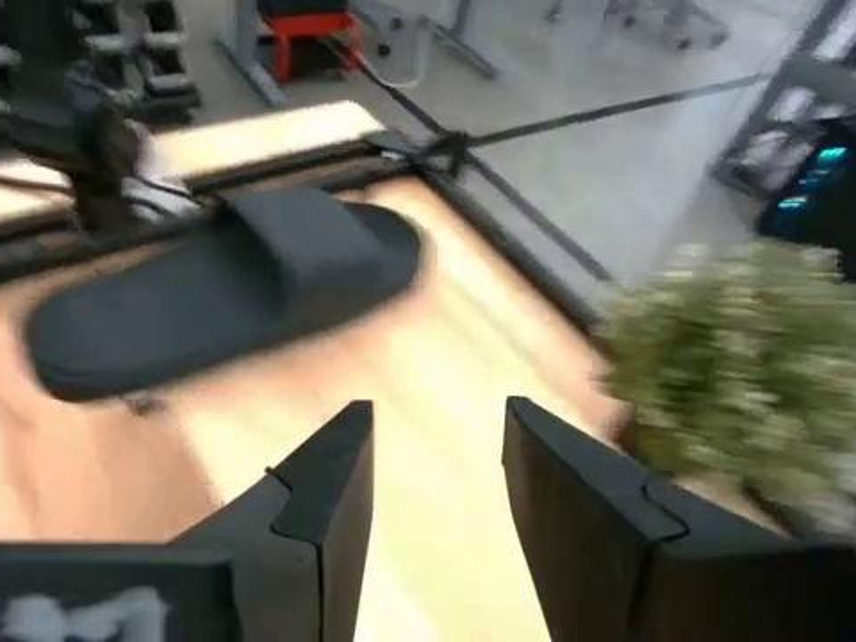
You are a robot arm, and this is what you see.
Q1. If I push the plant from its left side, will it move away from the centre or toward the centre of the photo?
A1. away from the centre

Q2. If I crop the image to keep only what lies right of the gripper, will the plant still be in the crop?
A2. yes

